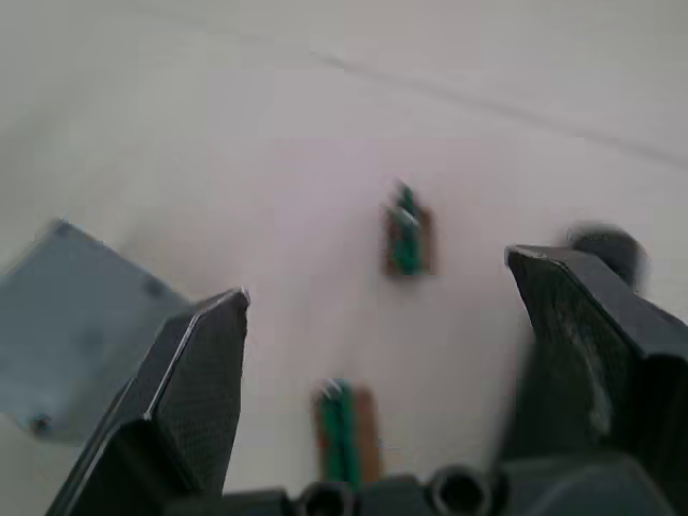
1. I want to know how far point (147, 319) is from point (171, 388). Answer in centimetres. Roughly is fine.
Around 10 centimetres.
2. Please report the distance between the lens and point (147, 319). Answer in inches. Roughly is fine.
Around 6 inches.
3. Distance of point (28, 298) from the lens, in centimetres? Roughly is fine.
Around 15 centimetres.
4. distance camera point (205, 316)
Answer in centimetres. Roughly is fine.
Around 8 centimetres.
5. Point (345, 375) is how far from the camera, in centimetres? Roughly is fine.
Around 18 centimetres.
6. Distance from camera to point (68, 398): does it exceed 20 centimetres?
No.
